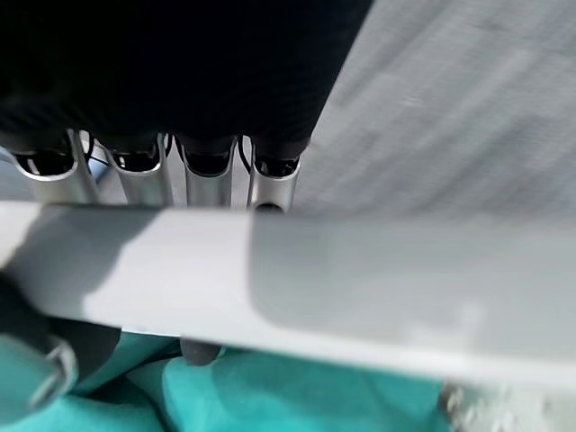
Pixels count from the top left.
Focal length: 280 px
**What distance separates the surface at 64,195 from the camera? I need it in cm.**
About 10.6 centimeters

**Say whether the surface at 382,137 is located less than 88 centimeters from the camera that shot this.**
Yep

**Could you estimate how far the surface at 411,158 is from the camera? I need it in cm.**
About 60.0 centimeters

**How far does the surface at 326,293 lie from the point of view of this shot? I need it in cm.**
About 6.2 centimeters

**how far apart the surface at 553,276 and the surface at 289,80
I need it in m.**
About 0.065 meters

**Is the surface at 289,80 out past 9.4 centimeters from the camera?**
Nope

